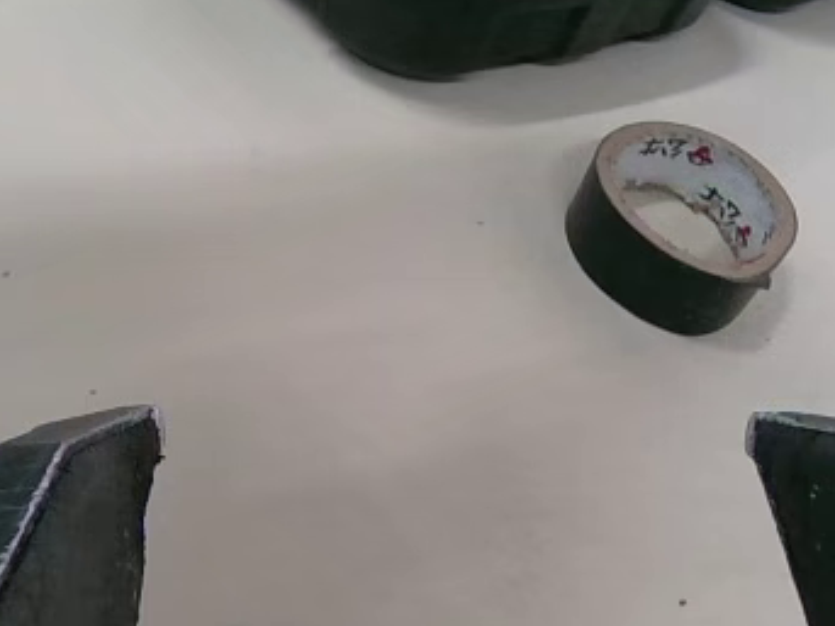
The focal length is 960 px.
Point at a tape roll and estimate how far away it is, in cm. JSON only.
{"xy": [680, 283], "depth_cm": 19.6}
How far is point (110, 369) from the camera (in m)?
0.16
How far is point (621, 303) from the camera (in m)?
0.21
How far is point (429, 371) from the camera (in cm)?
18.2
